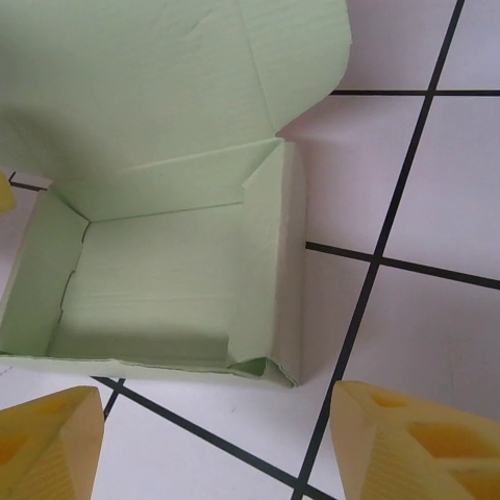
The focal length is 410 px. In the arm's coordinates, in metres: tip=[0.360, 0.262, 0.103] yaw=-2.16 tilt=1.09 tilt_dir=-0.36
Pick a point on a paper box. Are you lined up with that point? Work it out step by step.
Paper box: pixel (158, 266)
Where the gripper would land, going straight down: (304, 454)
Gap right in the image ≈ -0.069 m
Gap up in the image ≈ 0.103 m
Image right, in the arm's axes = (cos(yaw), sin(yaw)) = (cos(-2.16), sin(-2.16)) = (-0.556, -0.831)
Image up, in the arm's axes = (-sin(yaw), cos(yaw)) = (0.831, -0.556)
Move = gap right · image right + gap up · image up = -0.069 · (-0.556, -0.831) + 0.103 · (0.831, -0.556) = (0.124, 0.000) m
Target = tip + move = (0.360, 0.262) + (0.124, 0.000) = (0.484, 0.262) m
Length of the move = √(0.124² + 0.000²) = 0.124 m
Lined up (within 0.02 m)? 0.124 ≥ 0.02, so no
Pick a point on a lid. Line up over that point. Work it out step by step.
Lid: pixel (77, 89)
Where the gripper would land, going straight down: (304, 454)
Gap right in the image ≈ -0.061 m
Gap up in the image ≈ 0.142 m
Image right, in the arm's axes = (cos(yaw), sin(yaw)) = (cos(-2.16), sin(-2.16)) = (-0.556, -0.831)
Image up, in the arm's axes = (-sin(yaw), cos(yaw)) = (0.831, -0.556)
Move = gap right · image right + gap up · image up = -0.061 · (-0.556, -0.831) + 0.142 · (0.831, -0.556) = (0.152, -0.028) m
Target = tip + move = (0.360, 0.262) + (0.152, -0.028) = (0.512, 0.234) m
Length of the move = √(0.152² + (-0.028)²) = 0.155 m
Already lined up (within 0.02 m)? 0.155 ≥ 0.02, so no
